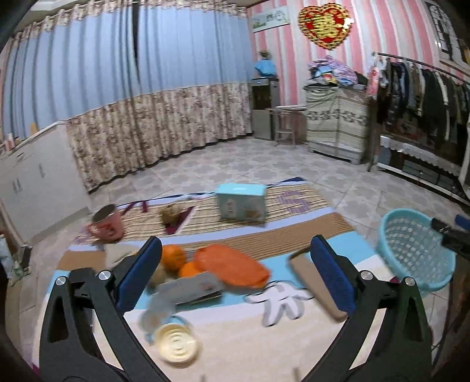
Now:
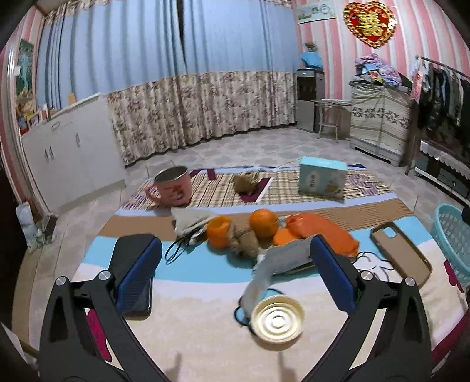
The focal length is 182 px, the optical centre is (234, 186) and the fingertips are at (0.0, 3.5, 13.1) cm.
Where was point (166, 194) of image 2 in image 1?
[102, 231]
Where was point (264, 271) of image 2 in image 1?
[163, 302]
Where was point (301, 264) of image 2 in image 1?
[202, 295]
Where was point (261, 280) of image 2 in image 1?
[161, 309]
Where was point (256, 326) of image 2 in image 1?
[159, 347]
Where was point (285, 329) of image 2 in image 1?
[183, 351]
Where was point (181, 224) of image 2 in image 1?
[110, 259]
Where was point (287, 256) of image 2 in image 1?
[183, 290]
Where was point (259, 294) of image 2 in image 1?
[161, 321]
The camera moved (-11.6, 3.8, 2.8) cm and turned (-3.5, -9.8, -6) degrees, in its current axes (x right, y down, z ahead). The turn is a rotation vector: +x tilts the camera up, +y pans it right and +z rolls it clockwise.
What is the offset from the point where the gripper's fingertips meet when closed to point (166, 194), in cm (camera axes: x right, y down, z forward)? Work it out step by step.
Same point in image 1: (102, 231)
Lens distortion: too large to triangulate
Depth by eye ≈ 35.6 cm
Right of the camera ≈ -14.0 cm
Down from the camera ≈ 1.6 cm
Offset = (right, down, depth) - fingertips = (-14.0, 1.6, 35.6) - (0.0, 3.5, 13.1) = (-14.0, -1.9, 22.5) cm
Would the fingertips close on that exact spot? no
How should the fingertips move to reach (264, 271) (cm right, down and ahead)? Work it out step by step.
Same point in image 1: (163, 302)
Lens distortion: too large to triangulate
Depth by eye ≈ 20.1 cm
Right of the camera ≈ 3.6 cm
Down from the camera ≈ 10.2 cm
Offset = (right, down, depth) - fingertips = (3.6, 10.2, 20.1) - (0.0, 3.5, 13.1) = (3.6, 6.7, 7.0) cm
Would the fingertips close on that exact spot? no
